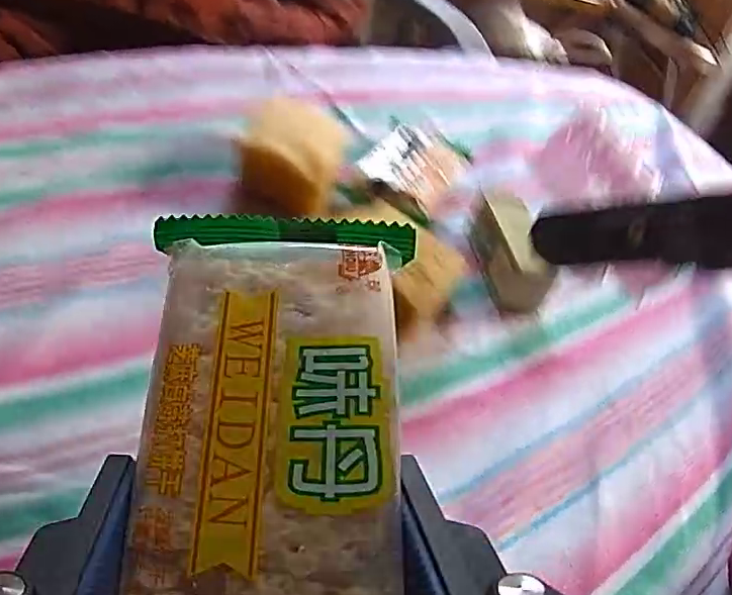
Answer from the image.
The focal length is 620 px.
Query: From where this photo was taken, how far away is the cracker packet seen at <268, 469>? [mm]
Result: Approximately 102 millimetres
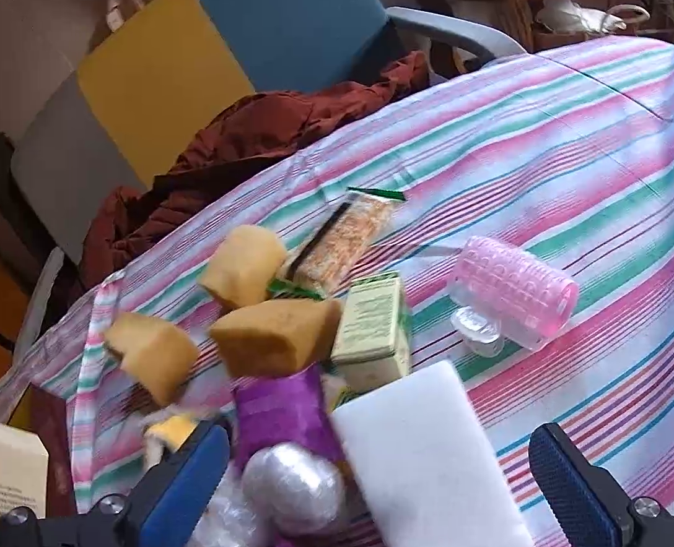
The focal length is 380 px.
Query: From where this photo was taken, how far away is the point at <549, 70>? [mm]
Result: Approximately 356 millimetres
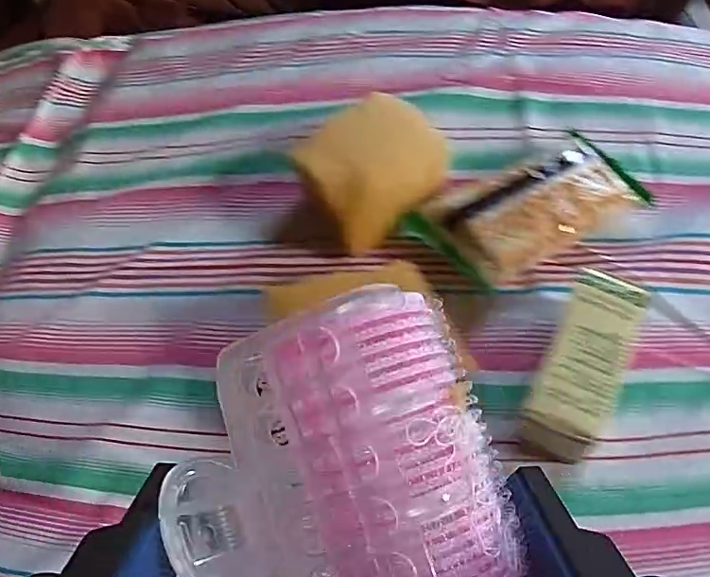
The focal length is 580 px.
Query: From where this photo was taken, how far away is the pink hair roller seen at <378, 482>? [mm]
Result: Approximately 91 millimetres
